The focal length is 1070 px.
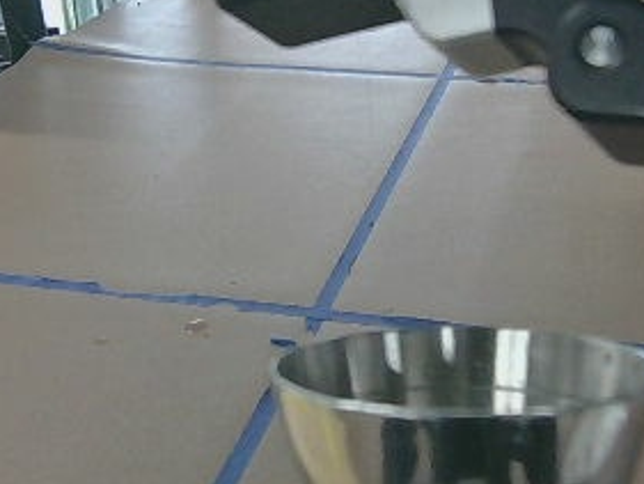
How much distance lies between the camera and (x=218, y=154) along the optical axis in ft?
2.599

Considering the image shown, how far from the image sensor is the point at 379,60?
97.5 centimetres

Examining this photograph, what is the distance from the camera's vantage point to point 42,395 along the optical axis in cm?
53.4

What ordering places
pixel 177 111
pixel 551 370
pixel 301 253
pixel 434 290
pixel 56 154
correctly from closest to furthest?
pixel 551 370, pixel 434 290, pixel 301 253, pixel 56 154, pixel 177 111

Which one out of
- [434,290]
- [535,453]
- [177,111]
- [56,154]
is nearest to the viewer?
[535,453]

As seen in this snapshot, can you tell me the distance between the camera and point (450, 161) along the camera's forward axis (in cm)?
76.7

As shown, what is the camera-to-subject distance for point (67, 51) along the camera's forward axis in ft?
3.377

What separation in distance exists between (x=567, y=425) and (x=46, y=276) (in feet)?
1.714

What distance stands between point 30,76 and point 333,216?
1.335 feet

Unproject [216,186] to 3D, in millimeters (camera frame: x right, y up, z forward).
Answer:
(-73, 38, 743)

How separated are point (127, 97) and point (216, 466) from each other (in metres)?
0.500

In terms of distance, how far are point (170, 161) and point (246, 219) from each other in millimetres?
117

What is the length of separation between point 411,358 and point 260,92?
0.717 metres

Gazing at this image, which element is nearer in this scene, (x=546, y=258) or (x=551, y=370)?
(x=551, y=370)

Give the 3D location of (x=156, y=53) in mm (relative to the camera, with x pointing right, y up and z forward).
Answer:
(-157, 179, 1020)

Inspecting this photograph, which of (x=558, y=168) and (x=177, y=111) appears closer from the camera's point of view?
(x=558, y=168)

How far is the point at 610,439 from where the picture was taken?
161 mm

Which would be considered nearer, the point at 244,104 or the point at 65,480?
the point at 65,480

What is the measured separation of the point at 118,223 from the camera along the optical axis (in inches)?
27.49

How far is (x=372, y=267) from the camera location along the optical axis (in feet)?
2.070

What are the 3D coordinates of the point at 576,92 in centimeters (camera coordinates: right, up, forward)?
(3.0, 1.7, 12.3)

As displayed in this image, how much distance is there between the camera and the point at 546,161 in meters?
0.759

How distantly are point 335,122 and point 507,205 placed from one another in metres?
0.194
